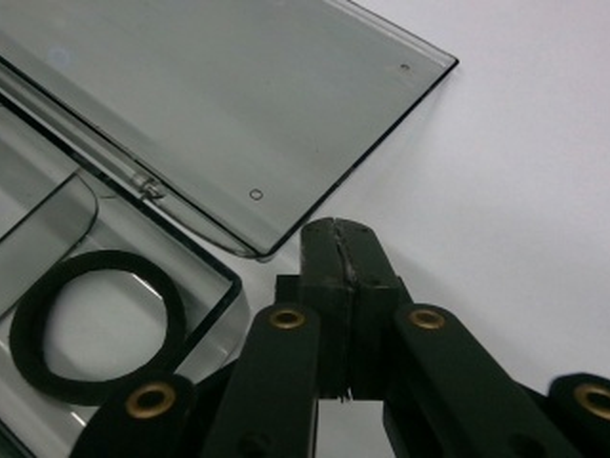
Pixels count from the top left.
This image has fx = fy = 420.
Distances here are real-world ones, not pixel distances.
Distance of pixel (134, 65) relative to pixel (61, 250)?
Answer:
Approximately 78 mm.
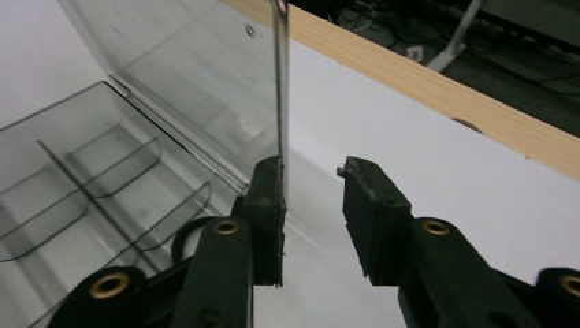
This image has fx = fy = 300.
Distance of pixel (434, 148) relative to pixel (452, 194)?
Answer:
Approximately 48 mm.
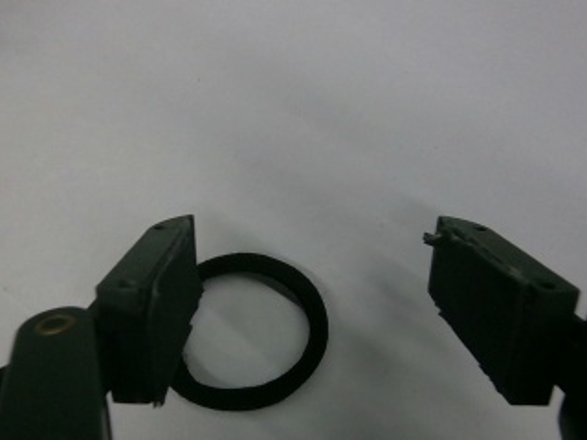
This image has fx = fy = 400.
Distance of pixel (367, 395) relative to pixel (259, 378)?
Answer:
Approximately 31 mm.
